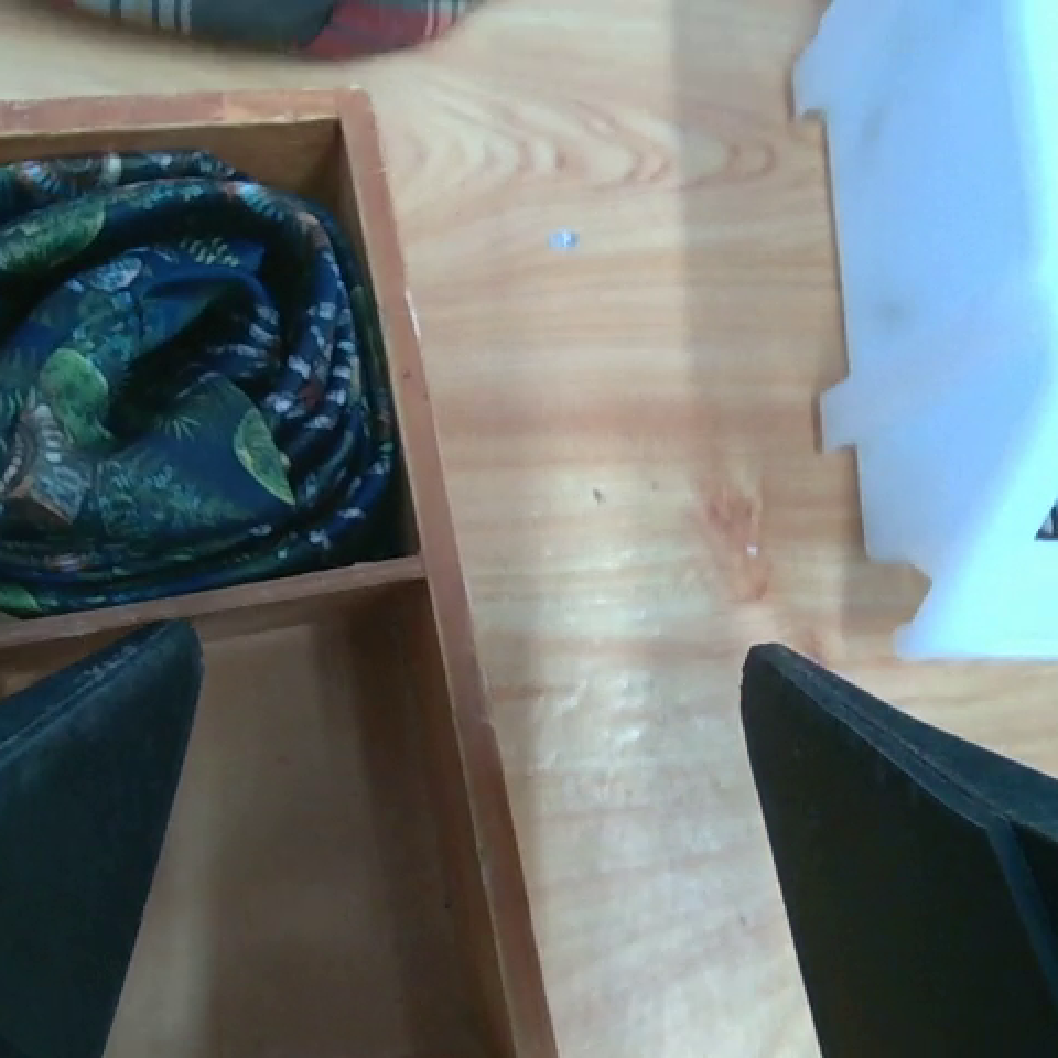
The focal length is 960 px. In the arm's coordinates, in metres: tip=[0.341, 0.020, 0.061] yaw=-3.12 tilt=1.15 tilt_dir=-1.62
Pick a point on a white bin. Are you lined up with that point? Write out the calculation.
White bin: at (973, 402)
Spot straight below the gripper: (465, 659)
Offset right in the picture ≈ 0.090 m
Offset up in the picture ≈ 0.049 m
Picture right, in the arm's axes = (cos(yaw), sin(yaw)) = (cos(-3.12), sin(-3.12)) = (-1.000, -0.022)
Picture up, in the arm's axes = (-sin(yaw), cos(yaw)) = (0.022, -1.000)
Move = offset right × picture right + offset up × picture up = 0.090 × (-1.000, -0.022) + 0.049 × (0.022, -1.000) = (-0.089, -0.051) m
New position = tip + move = (0.341, 0.020) + (-0.089, -0.051) = (0.252, -0.031) m
Distance to move = √((-0.089)² + (-0.051)²) = 0.103 m
Lined up (within 0.02 m)? 0.103 ≥ 0.02, so no
